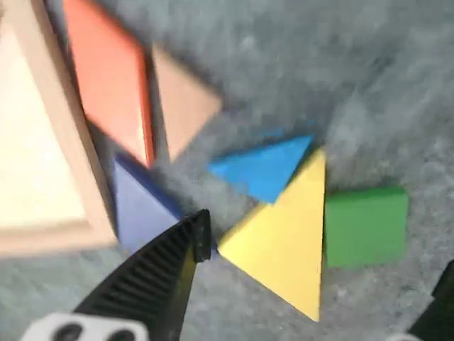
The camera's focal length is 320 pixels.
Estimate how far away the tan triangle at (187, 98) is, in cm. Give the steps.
Real span ≈ 2.3 cm
Edges: (160, 103), (216, 93)
Span in pixels = √((216 - 160)² + (103 - 93)²) = 57 px
Depth = focal length × real span / span in pixels = 320 × 2.3 / 57 = 12.9 cm
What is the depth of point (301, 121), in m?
0.14
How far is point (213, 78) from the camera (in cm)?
13.3
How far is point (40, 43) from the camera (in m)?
0.12
